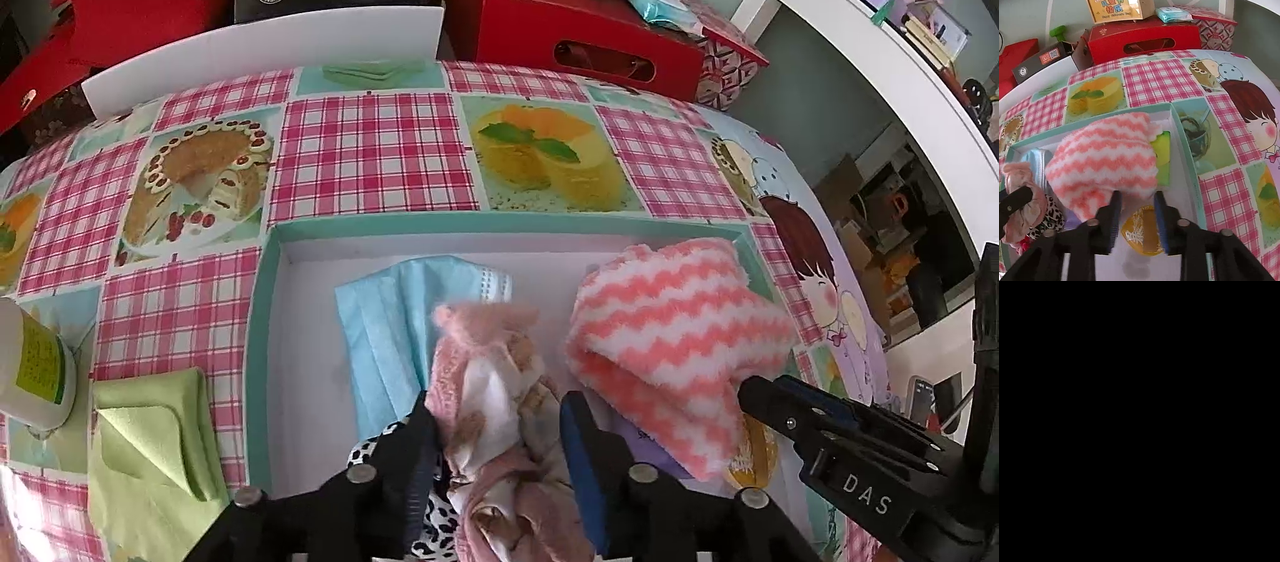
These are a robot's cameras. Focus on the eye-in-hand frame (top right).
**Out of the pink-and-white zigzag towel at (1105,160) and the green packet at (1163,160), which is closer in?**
the pink-and-white zigzag towel

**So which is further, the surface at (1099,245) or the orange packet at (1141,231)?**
the orange packet at (1141,231)

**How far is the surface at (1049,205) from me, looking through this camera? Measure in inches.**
5.4 inches

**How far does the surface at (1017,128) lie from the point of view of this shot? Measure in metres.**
0.255 metres

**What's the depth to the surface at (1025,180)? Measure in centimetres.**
13.0 centimetres

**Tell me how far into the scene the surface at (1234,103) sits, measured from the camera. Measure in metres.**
0.199 metres

